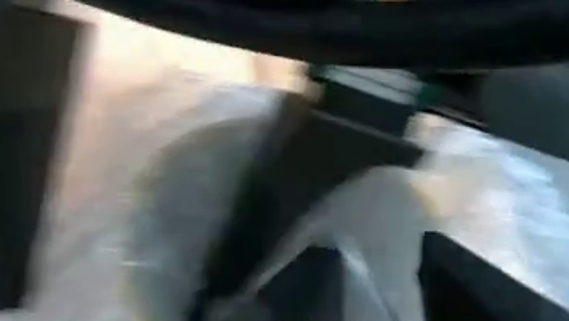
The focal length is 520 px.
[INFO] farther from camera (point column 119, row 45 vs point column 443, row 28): Point column 119, row 45
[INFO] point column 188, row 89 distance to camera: 0.298 m
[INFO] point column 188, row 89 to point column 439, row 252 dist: 0.228 m
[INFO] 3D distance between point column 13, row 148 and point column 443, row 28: 0.109 m
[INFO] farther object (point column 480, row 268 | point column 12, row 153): Point column 12, row 153
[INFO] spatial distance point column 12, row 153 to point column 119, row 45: 0.193 m
